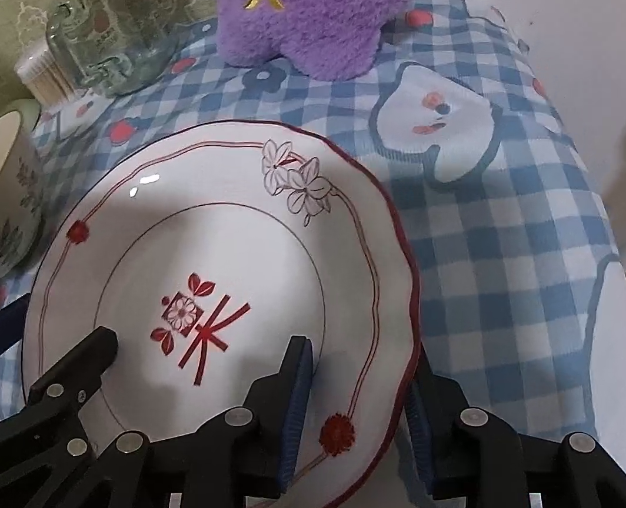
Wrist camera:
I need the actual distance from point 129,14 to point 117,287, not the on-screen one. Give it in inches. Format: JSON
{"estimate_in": 7.8}

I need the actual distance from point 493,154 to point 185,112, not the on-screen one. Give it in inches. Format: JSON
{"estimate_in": 7.5}

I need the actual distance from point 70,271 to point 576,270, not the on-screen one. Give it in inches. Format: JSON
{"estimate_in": 9.0}

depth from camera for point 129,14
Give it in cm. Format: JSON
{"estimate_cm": 19.7}

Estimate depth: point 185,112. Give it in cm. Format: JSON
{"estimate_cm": 21.9}

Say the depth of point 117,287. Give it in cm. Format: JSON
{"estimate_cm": 15.4}

